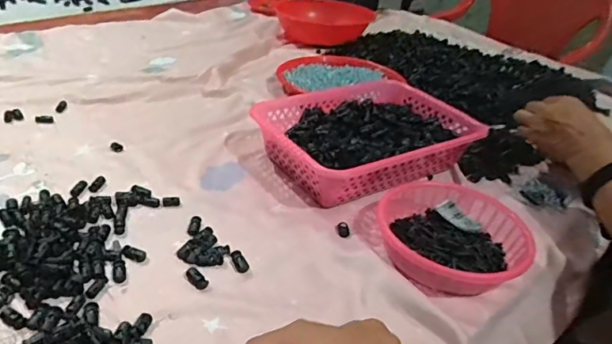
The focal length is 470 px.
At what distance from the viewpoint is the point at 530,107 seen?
0.677 m

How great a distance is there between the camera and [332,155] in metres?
0.642

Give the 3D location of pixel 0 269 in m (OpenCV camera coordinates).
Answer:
(-0.317, 0.101, 0.451)

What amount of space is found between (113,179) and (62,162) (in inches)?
3.52

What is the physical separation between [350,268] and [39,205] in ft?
1.256

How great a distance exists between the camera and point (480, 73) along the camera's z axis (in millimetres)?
976

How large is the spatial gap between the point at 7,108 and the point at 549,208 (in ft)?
2.732

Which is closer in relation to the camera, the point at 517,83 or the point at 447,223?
the point at 447,223

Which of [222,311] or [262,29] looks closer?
[222,311]

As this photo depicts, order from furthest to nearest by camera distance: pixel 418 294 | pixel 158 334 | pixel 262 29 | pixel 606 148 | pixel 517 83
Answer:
1. pixel 262 29
2. pixel 517 83
3. pixel 606 148
4. pixel 418 294
5. pixel 158 334

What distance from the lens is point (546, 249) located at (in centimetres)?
59.1

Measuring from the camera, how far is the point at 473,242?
0.581 metres

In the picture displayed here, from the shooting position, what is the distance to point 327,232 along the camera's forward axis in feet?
1.875

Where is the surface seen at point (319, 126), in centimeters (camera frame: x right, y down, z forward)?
(1.8, -6.6, 69.8)

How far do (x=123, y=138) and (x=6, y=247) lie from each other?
0.267 meters

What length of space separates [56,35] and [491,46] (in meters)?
1.016

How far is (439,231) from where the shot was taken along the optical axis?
0.592 m

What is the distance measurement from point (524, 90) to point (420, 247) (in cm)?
52.7

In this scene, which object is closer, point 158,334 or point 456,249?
point 158,334

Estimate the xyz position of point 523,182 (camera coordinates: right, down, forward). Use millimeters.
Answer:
(313, 16, 717)

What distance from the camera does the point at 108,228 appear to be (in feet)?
1.730

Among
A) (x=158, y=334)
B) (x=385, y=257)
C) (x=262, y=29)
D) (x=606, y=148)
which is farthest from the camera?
(x=262, y=29)

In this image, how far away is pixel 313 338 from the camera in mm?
232
